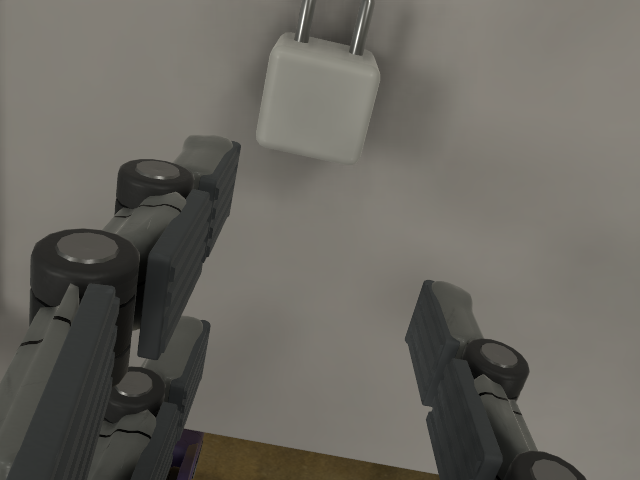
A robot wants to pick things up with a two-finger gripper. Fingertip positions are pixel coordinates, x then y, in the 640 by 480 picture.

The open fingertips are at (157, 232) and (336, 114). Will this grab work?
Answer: No

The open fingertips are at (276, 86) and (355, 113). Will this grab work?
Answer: No

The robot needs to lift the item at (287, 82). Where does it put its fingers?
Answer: [[239, 72], [397, 105]]

